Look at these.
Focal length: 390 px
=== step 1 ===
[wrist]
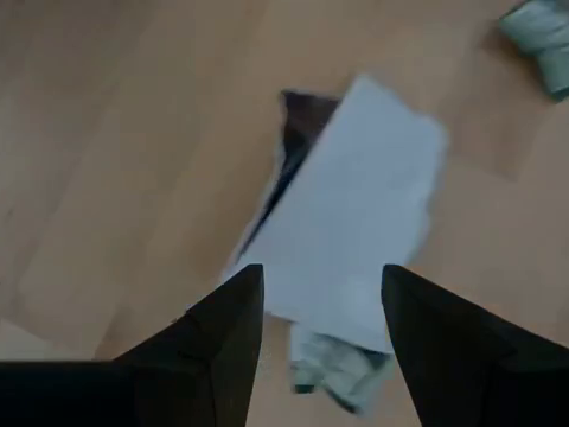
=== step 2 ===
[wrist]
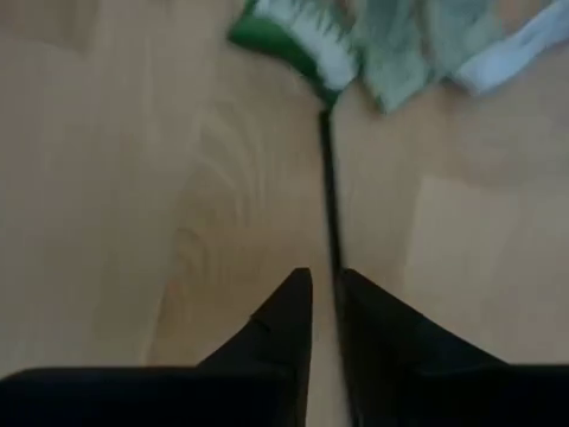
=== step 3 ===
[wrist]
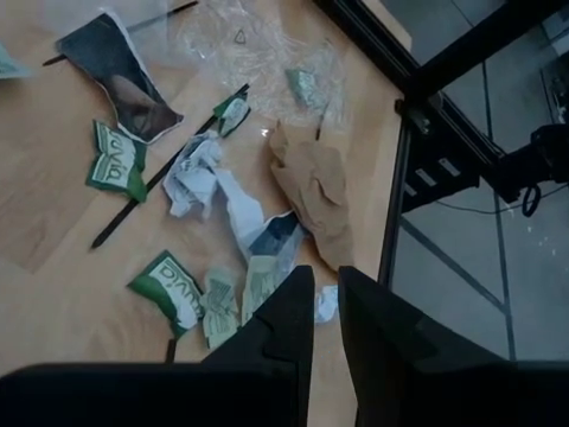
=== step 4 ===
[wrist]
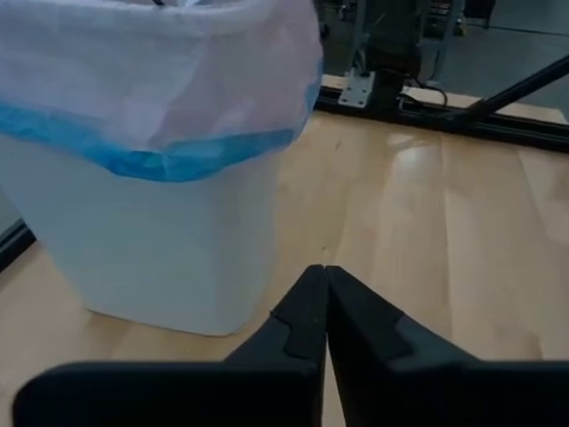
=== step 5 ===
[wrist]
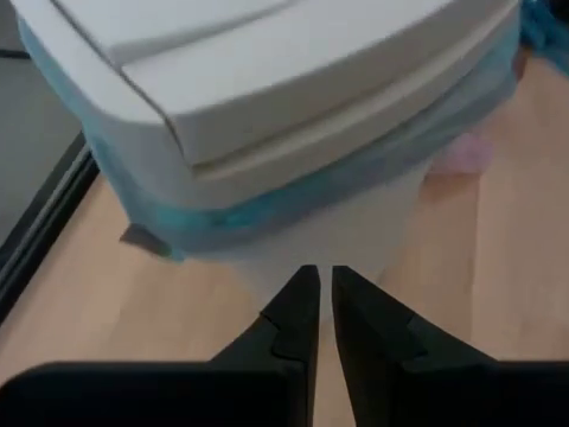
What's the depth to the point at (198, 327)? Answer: About 38.6 cm.
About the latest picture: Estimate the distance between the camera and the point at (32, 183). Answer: That's 165.4 cm.
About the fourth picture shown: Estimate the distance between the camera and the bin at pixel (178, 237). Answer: Maybe 26.7 cm.
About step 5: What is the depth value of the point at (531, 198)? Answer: 40.7 cm or so.
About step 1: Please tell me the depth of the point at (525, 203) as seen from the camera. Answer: The point at (525, 203) sits about 16.0 cm away.
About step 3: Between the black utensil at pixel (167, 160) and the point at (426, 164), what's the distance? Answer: Approximately 49.7 cm.
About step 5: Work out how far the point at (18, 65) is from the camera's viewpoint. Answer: Depth: 215.4 cm.
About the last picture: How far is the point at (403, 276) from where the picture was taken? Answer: Its depth is about 38.2 cm.
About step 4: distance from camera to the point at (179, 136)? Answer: Roughly 18.8 cm.
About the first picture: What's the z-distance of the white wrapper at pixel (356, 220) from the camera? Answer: I'd say 15.8 cm.
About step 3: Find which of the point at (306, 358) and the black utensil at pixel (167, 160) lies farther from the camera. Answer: The black utensil at pixel (167, 160) sits farther back.
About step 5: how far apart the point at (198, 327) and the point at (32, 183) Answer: It's about 162.8 cm.
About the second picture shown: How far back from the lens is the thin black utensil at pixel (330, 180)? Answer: Somewhere near 14.2 cm.
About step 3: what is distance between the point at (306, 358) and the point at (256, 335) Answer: Close to 1.1 cm.
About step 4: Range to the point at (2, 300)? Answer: 38.9 cm or so.
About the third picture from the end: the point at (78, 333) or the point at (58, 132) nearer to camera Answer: The point at (78, 333) sits closer.
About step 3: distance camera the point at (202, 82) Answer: 33.3 cm.
